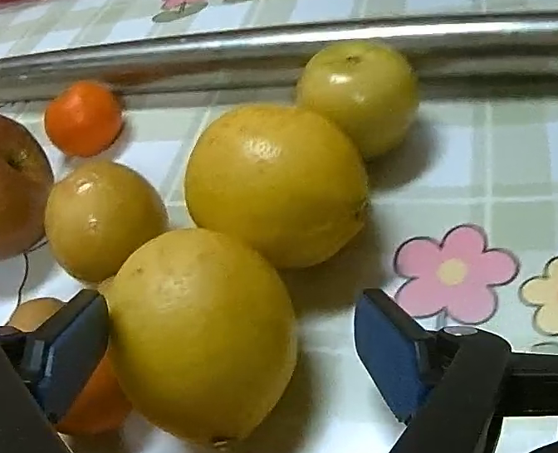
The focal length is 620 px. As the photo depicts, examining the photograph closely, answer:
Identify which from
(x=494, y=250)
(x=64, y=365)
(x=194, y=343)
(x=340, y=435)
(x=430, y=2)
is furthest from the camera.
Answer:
(x=430, y=2)

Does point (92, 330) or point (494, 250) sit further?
point (494, 250)

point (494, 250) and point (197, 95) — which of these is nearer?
point (494, 250)

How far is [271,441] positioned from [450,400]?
110mm

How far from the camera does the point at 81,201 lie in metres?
0.21

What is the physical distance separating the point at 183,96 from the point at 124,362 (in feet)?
0.62

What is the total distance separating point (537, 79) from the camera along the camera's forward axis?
0.24 metres

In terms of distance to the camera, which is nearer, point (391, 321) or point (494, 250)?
point (391, 321)

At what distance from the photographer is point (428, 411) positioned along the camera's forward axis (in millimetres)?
80

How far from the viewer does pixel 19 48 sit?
42.0 cm

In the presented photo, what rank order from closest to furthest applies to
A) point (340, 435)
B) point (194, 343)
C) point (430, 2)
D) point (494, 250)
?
point (194, 343), point (340, 435), point (494, 250), point (430, 2)

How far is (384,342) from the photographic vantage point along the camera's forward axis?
0.12 meters

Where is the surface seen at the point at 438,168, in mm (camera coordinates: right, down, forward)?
(61, -21, 232)

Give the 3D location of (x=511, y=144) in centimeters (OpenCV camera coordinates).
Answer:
(9.0, -3.0, 22.7)

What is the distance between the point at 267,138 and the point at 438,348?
0.343 ft

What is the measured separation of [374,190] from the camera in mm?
233

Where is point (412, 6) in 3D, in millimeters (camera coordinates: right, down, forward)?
(72, -115, 309)

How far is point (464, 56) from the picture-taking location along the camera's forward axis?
0.781 ft

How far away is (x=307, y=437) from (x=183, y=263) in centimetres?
6.8

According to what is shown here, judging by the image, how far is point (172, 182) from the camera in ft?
0.89

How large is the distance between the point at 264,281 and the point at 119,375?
0.148 feet

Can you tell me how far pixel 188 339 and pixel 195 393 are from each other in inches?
0.56

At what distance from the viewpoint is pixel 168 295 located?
150 millimetres
